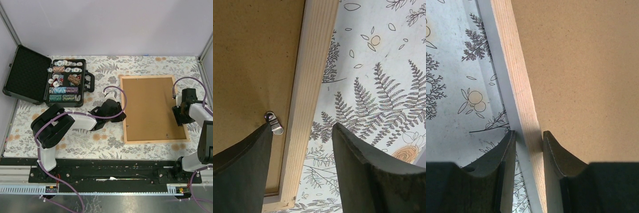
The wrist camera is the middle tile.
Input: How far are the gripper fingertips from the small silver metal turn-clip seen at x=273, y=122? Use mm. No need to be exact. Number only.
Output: 20
